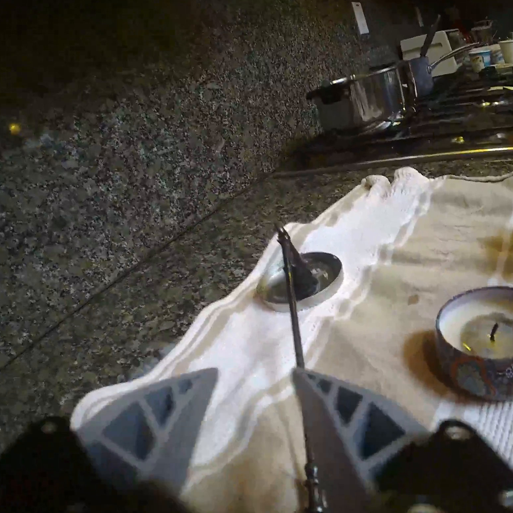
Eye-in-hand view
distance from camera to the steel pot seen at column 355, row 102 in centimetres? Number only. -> 55.7
